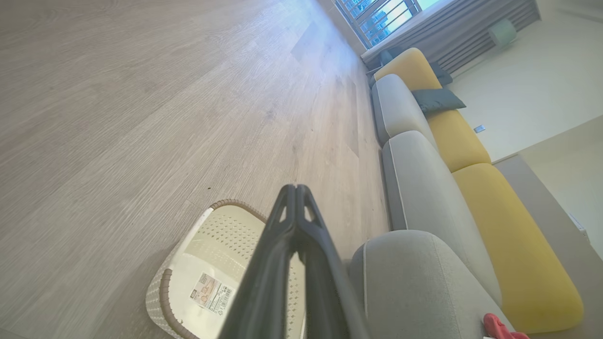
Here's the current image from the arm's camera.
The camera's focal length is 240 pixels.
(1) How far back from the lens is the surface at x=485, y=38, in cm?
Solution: 315.0
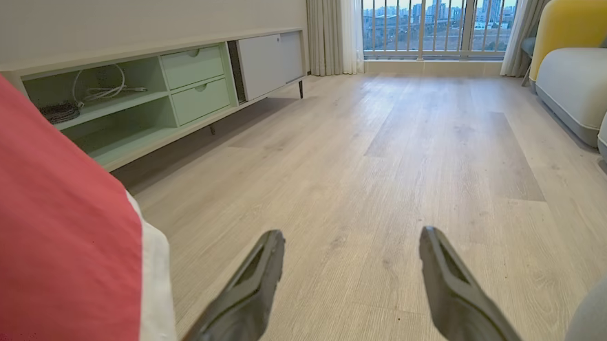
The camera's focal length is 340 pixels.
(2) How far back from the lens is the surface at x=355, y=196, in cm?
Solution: 129.1
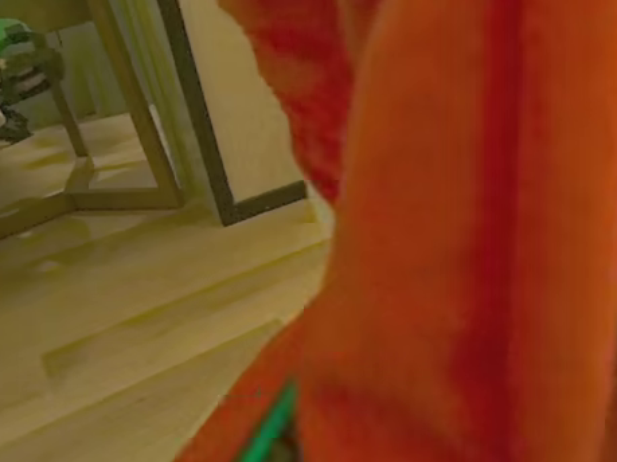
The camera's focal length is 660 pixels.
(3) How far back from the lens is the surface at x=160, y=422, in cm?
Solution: 110.0
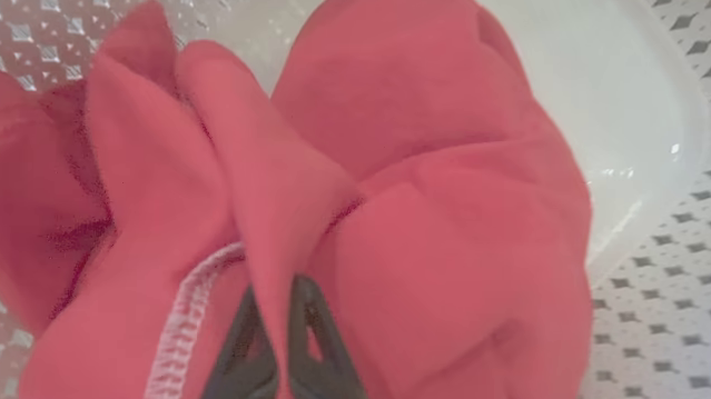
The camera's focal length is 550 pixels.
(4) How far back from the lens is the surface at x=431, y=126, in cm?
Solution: 16.5
